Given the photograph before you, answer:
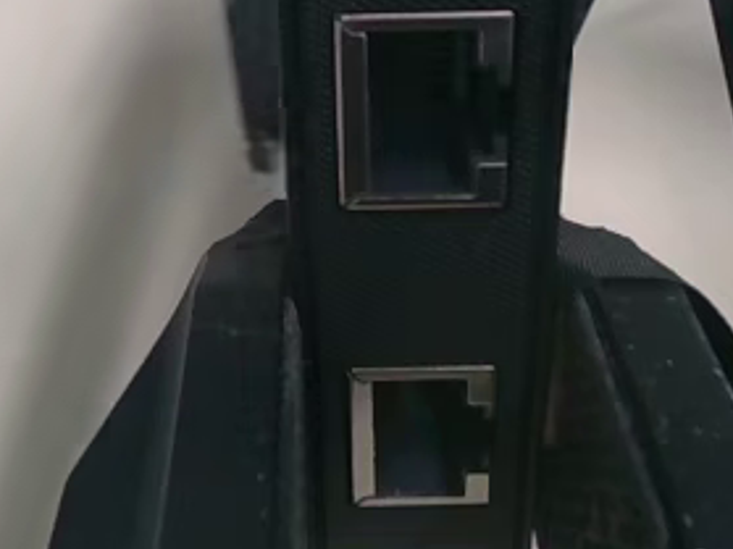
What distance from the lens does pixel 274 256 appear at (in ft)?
0.268

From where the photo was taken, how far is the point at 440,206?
75mm

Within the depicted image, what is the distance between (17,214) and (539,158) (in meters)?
0.208

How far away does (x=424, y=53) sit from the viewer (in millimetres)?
71

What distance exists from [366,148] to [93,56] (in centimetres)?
25.1

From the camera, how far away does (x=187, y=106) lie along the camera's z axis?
0.301 metres

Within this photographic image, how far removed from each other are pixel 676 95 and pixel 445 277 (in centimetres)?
33.8

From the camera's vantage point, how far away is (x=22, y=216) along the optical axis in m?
0.257

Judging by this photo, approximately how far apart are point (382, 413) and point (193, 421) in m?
0.020

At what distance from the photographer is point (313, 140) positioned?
0.243 ft

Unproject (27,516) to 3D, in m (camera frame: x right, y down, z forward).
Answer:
(-0.067, 0.048, 0.209)

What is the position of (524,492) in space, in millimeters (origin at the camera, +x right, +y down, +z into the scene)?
(13, 17, 86)

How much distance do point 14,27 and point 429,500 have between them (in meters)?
0.262

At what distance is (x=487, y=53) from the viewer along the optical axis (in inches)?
2.80

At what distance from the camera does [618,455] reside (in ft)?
0.220

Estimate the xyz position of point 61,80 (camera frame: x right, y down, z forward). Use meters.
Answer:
(-0.089, -0.056, 0.294)

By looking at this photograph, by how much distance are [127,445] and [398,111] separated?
0.029 m

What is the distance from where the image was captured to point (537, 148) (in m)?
0.074
